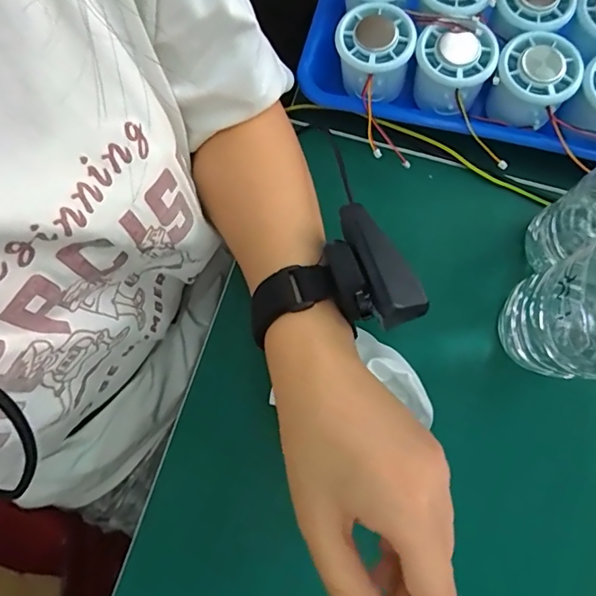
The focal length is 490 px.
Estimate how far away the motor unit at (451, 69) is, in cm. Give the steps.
Opposite edges: (441, 26), (441, 115)
Actual size ≈ 6.4 cm
Apparent size = 115 - 26 = 89 px
Distance = focal length × actual size / apparent size = 490 × 6.4 / 89 = 35.2 cm
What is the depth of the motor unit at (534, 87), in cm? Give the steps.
Opposite edges: (551, 33), (522, 128)
Actual size ≈ 7.1 cm
Apparent size = √((551 - 522)² + (128 - 33)²) = 99 px
Distance = focal length × actual size / apparent size = 490 × 7.1 / 99 = 35.1 cm
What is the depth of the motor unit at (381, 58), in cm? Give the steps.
Opposite edges: (376, 3), (376, 103)
Actual size ≈ 7.3 cm
Apparent size = 103 - 3 = 100 px
Distance = focal length × actual size / apparent size = 490 × 7.3 / 100 = 35.8 cm
